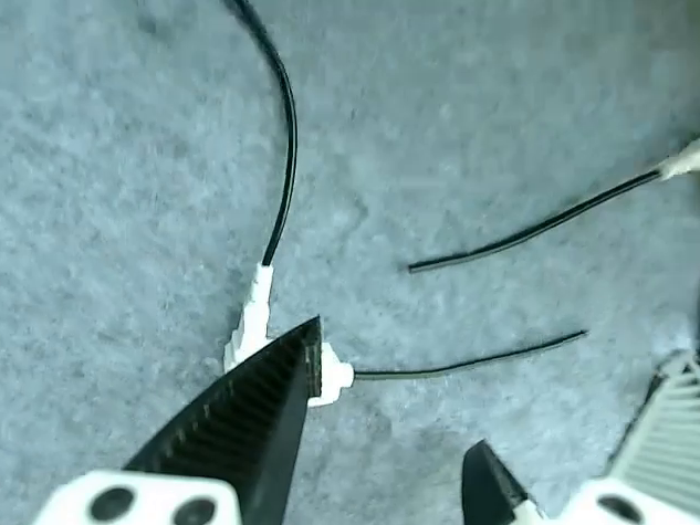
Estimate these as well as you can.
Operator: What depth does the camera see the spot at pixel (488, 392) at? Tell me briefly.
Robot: The range from the camera to the spot at pixel (488, 392) is 0.260 m.
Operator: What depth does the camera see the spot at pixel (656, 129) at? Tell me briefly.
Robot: The range from the camera to the spot at pixel (656, 129) is 0.232 m.
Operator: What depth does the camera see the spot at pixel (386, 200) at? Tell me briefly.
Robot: The range from the camera to the spot at pixel (386, 200) is 0.219 m.
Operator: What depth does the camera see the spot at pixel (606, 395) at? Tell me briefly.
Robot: The range from the camera to the spot at pixel (606, 395) is 0.276 m.
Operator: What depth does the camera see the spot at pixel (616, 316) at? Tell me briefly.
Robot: The range from the camera to the spot at pixel (616, 316) is 0.261 m.
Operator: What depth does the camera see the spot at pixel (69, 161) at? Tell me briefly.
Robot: The range from the camera to the spot at pixel (69, 161) is 0.191 m.
